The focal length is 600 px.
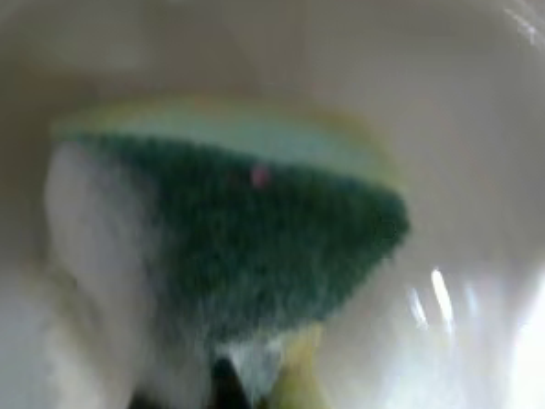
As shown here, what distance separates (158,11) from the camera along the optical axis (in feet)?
0.328

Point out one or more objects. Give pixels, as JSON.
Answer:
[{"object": "green-and-yellow sponge", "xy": [232, 222]}]

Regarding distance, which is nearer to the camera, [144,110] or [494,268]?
[144,110]

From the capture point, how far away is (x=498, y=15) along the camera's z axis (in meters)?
0.130

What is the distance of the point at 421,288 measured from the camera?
0.440 feet

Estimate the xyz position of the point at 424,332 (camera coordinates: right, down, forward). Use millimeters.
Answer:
(33, 28, 136)

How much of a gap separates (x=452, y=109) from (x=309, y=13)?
0.127 ft

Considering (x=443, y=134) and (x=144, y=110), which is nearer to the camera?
(x=144, y=110)

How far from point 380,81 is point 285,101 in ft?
0.072

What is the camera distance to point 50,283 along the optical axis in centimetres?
9.7

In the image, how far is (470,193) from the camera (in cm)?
13.6

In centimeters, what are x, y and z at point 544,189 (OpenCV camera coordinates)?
(6.1, -0.3, 14.3)

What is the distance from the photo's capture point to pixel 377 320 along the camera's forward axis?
5.08 inches

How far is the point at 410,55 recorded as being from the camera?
0.124 metres

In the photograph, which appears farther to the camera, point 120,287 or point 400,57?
point 400,57

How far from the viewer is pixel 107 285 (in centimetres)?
9.3
